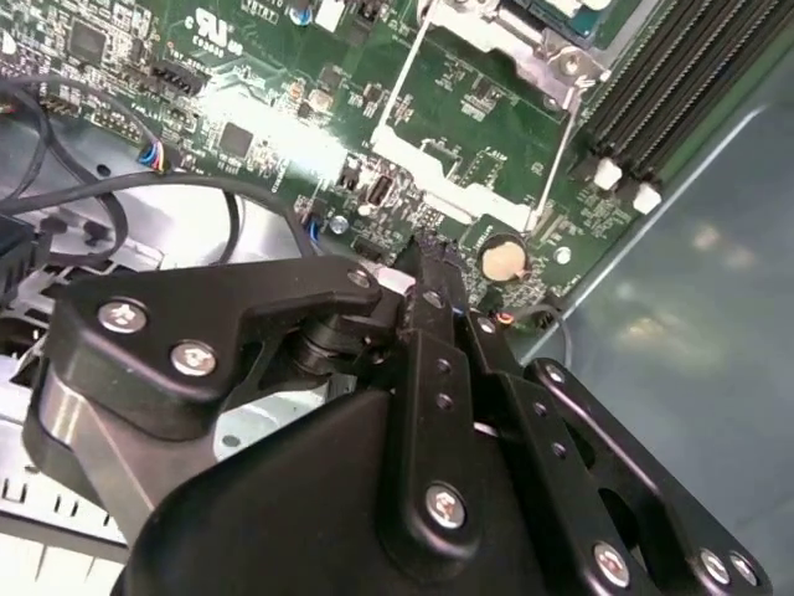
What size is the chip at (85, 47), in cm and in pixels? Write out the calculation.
True span ≈ 1.2 cm
Edge pixels: (82, 61), (90, 28)
Apparent span = sqrt((90 - 82)^2 + (61 - 28)^2) = 34 px
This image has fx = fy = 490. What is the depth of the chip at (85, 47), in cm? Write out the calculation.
Distance = focal length * true span / apparent span = 490 * 1.2 / 34 = 17.3 cm
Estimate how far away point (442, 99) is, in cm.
18.5
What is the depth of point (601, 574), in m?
0.06
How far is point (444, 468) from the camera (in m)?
0.07
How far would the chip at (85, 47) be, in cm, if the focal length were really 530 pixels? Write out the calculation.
Distance = focal length * true span / apparent span = 530 * 1.2 / 34 = 18.7 cm
